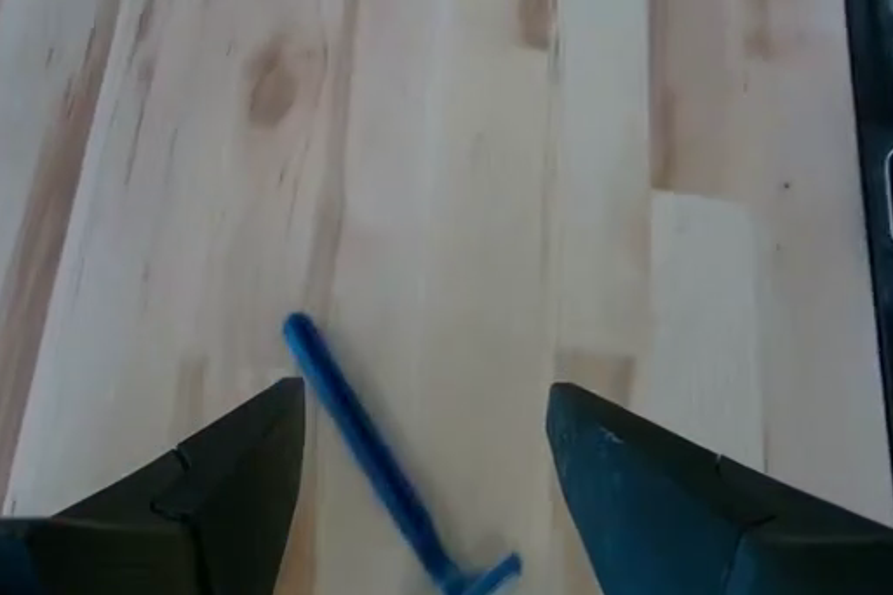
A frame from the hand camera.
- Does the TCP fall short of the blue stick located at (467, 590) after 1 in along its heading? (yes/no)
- yes
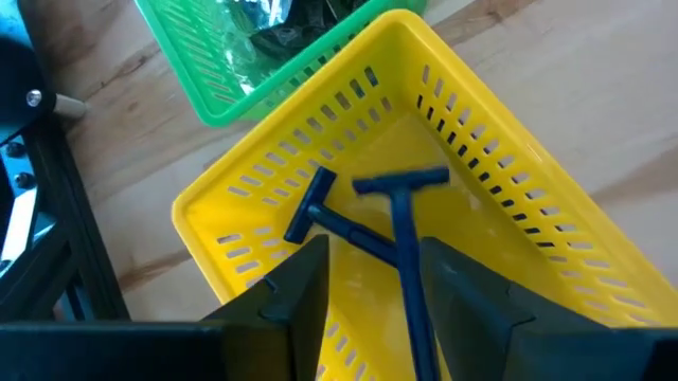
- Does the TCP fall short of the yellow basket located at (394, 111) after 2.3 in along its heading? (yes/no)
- yes
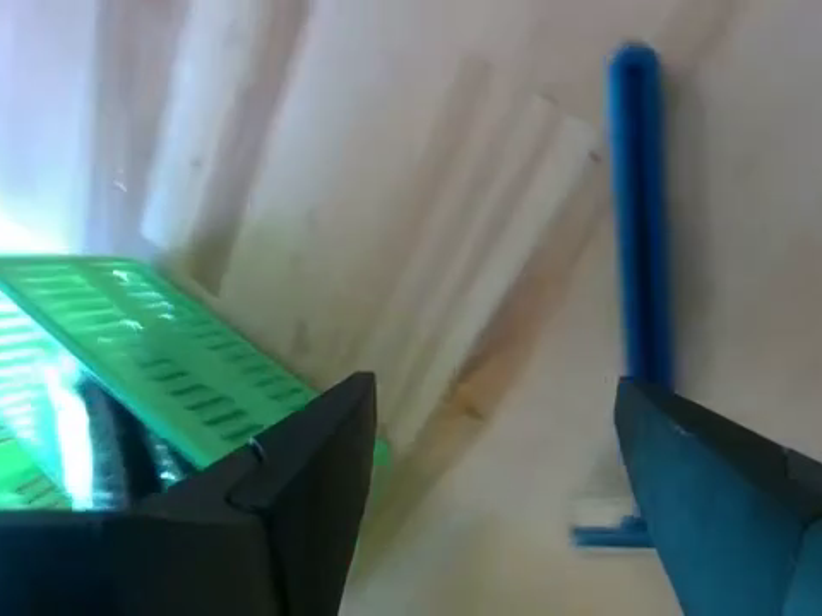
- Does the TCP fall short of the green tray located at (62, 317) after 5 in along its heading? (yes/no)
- no
